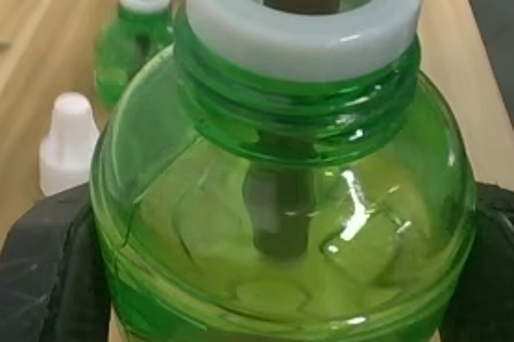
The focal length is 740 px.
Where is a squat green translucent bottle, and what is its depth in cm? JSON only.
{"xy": [283, 182], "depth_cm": 6.9}
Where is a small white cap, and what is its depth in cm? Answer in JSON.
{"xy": [65, 152], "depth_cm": 26.7}
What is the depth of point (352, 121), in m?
0.07
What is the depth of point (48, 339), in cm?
6.4
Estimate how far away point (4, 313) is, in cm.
6.6
